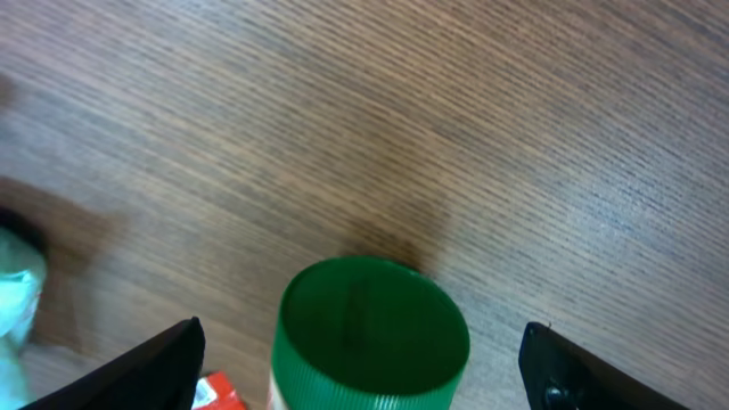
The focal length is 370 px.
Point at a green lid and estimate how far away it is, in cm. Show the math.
Position in the image: (370, 345)
Endpoints: (277, 333), (467, 333)
Size in pixels = 467 - 277 = 190 px
True size ≈ 6.4 cm
Distance = focal length · true size / size in pixels = 370 · 6.4 / 190 = 12.5 cm
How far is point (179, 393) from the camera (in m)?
0.08
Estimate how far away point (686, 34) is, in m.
0.11
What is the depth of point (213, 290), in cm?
17.7
